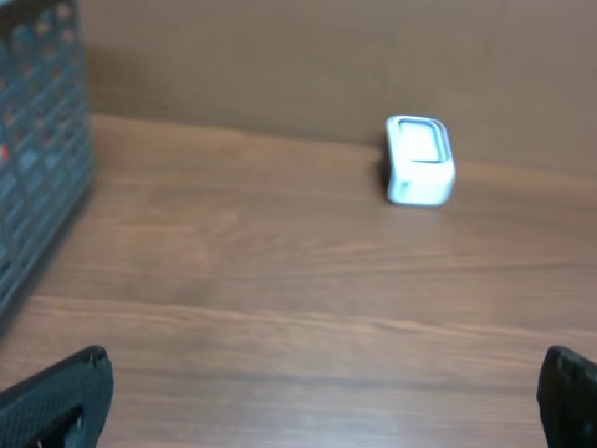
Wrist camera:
* **the point at (263,34) z distance from camera:** 24.2 inches.
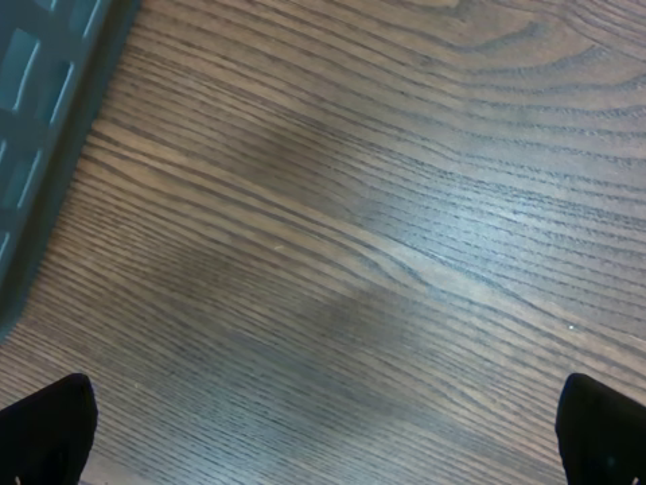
* **the point at (261,169) z distance from camera:** 8.5 inches.
